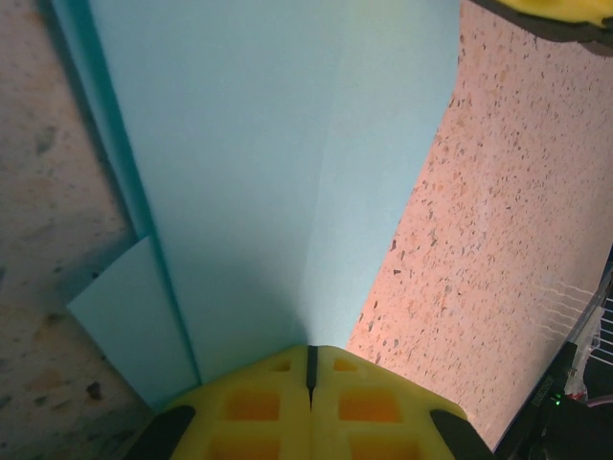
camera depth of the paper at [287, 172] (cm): 7
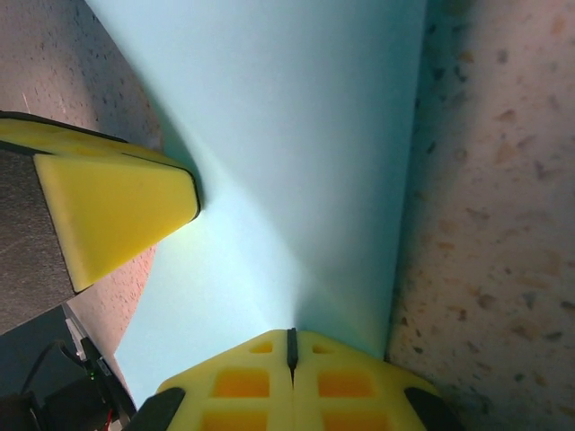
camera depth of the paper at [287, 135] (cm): 7
